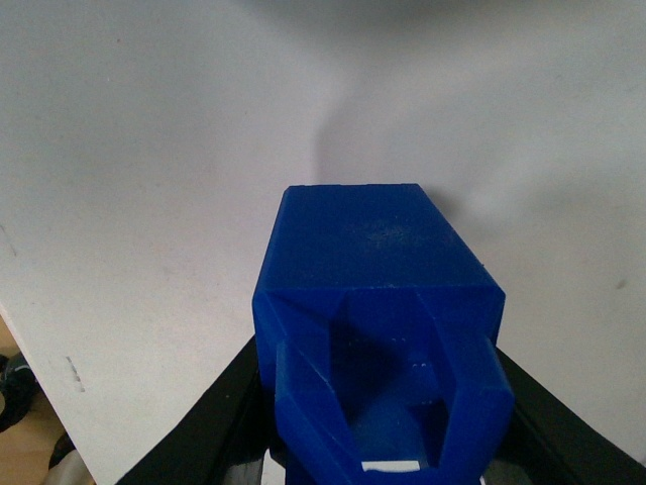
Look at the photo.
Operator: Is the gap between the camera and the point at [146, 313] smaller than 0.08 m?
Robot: no
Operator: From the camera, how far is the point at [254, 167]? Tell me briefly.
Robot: The point at [254, 167] lies at roughly 15.6 cm from the camera.
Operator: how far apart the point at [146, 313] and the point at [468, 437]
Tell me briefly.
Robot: The distance from the point at [146, 313] to the point at [468, 437] is 15.4 cm.
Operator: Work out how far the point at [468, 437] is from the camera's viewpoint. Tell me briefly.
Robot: The depth of the point at [468, 437] is 6.5 cm.
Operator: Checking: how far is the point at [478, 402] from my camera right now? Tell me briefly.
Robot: The camera is separated from the point at [478, 402] by 6.4 cm.
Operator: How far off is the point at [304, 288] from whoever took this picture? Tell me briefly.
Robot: From where the picture was taken, the point at [304, 288] is about 7.1 cm away.
